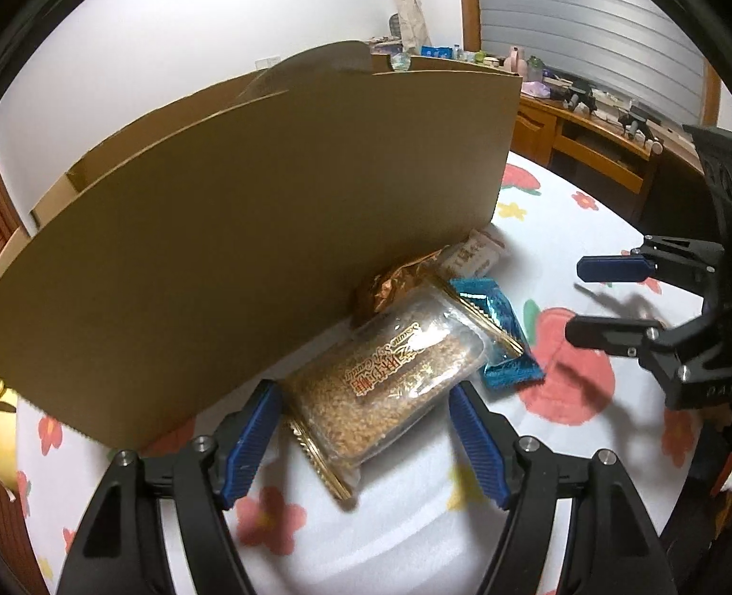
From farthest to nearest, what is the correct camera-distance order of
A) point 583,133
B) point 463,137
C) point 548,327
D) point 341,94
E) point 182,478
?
point 583,133 > point 548,327 > point 463,137 > point 341,94 > point 182,478

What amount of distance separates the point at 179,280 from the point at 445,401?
126 mm

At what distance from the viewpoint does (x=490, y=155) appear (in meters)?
0.15

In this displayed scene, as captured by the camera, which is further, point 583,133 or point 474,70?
point 583,133

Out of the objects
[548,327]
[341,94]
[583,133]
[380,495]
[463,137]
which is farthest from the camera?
[583,133]

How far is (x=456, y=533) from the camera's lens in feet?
0.30

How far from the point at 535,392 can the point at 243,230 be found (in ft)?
0.51

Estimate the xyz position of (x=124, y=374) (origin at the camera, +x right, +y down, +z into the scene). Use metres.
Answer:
(-0.098, 0.030, 0.085)

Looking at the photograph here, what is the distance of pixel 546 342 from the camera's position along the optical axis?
0.15 m

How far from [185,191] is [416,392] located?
4.27 inches

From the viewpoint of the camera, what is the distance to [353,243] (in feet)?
0.43

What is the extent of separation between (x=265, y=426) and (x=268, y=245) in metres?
0.07

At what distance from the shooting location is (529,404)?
0.13m

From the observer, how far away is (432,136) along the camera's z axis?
11.5 cm

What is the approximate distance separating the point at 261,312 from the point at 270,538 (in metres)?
0.10

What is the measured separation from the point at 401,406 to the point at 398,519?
0.05 meters

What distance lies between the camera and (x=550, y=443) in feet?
0.36

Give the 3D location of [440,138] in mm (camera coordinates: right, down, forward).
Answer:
(35, -75, 119)

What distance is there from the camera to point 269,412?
9.9 centimetres

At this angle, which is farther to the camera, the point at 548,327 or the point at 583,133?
the point at 583,133

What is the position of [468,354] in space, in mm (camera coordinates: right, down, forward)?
(44, 24, 119)

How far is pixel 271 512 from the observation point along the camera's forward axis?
10.1cm

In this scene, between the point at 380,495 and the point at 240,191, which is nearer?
the point at 240,191
